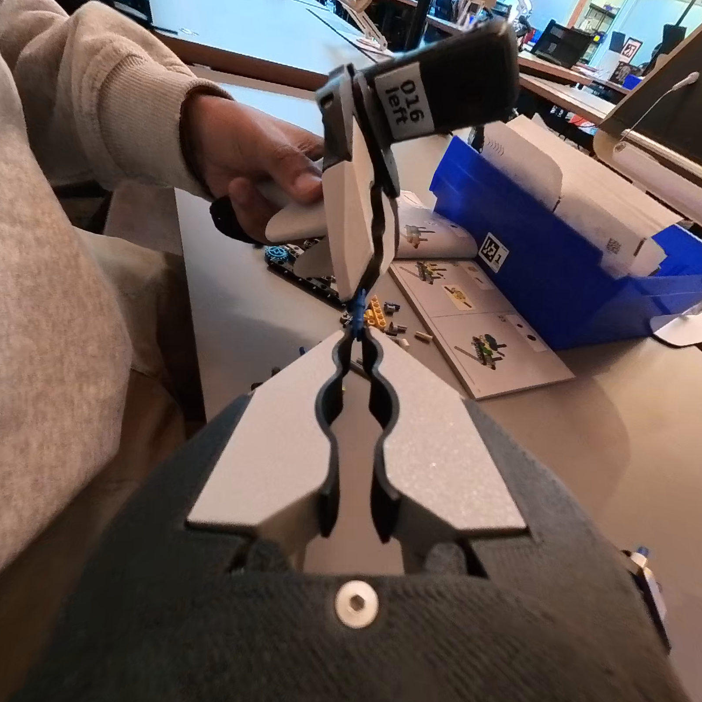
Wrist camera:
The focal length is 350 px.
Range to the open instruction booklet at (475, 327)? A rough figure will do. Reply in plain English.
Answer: The z-distance from the camera to the open instruction booklet at (475, 327) is 0.35 metres.
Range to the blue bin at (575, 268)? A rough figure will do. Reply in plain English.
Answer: The z-distance from the camera to the blue bin at (575, 268) is 0.32 metres.
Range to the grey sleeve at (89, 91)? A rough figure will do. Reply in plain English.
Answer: The z-distance from the camera to the grey sleeve at (89, 91) is 0.21 metres.
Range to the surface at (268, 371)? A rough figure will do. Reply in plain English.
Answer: The z-distance from the camera to the surface at (268, 371) is 0.26 metres.
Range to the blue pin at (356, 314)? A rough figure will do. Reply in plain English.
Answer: The z-distance from the camera to the blue pin at (356, 314) is 0.15 metres.
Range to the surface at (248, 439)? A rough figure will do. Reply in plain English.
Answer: The z-distance from the camera to the surface at (248, 439) is 0.08 metres.
